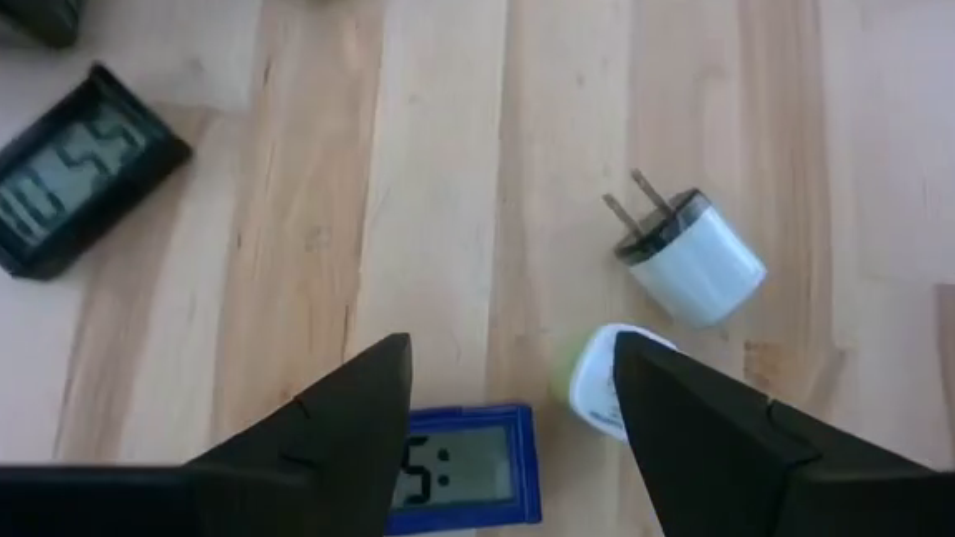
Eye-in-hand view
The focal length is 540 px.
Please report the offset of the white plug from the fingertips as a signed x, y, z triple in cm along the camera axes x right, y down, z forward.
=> 5.4, -1.8, 4.8
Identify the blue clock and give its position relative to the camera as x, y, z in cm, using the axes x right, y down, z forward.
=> -0.2, 6.3, 15.7
